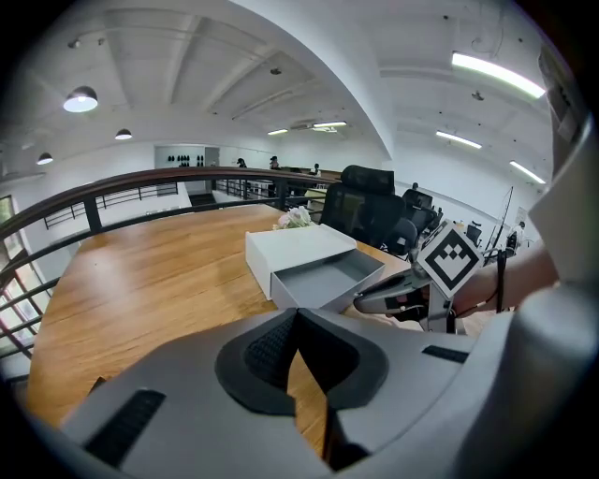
distant one of the spot at 288,276, the spot at 386,291: the spot at 288,276
the spot at 240,289 distance to camera: 10 inches
viewer distance to the spot at 362,143: 162 inches
closer to camera (the spot at 182,313 vs the spot at 344,253): the spot at 182,313
depth to the spot at 345,201: 34 inches
est. distance the spot at 345,201 to the spot at 344,253: 24 inches
direct distance the spot at 288,276–the spot at 240,289: 4 inches
